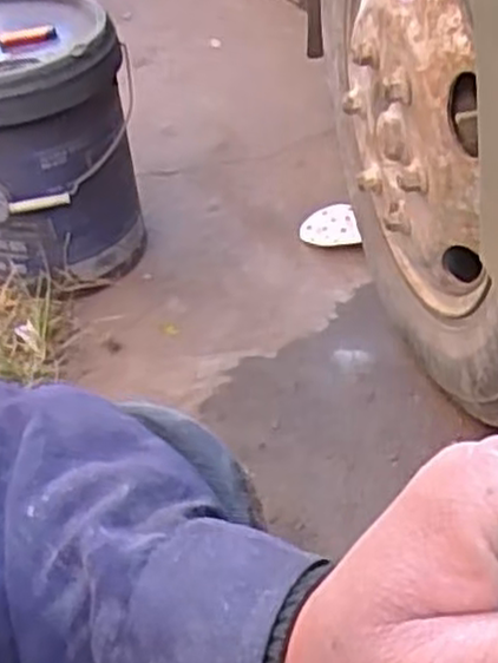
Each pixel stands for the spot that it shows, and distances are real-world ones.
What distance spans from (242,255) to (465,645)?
1.288 m

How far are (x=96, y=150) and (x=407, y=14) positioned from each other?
1.845 ft

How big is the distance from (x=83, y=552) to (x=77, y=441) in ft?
0.193

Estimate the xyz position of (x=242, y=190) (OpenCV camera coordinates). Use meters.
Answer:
(-0.009, -0.258, 1.587)

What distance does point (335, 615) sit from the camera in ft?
0.647

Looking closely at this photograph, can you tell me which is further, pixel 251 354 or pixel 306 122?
pixel 306 122

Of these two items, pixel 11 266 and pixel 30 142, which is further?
pixel 11 266

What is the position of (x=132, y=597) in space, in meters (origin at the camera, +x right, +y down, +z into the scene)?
(-0.034, 0.078, 0.249)

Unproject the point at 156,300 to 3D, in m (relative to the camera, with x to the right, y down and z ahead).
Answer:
(-0.145, -0.049, 1.383)

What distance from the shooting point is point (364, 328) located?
4.088 feet

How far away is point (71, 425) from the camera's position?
31.9 cm

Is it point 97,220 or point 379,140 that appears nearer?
point 379,140

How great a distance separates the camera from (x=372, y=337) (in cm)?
122.0

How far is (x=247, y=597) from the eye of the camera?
236mm

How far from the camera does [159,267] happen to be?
144.3 cm

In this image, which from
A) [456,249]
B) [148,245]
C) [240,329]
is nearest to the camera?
[456,249]

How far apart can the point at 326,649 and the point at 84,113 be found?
3.739 ft

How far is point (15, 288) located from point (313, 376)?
1.632 ft

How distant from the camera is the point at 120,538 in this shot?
10.48 inches

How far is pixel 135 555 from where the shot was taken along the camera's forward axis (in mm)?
258

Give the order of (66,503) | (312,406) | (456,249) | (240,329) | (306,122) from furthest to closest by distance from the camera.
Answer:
(306,122) → (240,329) → (312,406) → (456,249) → (66,503)

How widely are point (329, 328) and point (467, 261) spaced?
0.369m

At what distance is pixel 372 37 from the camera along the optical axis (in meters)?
0.945
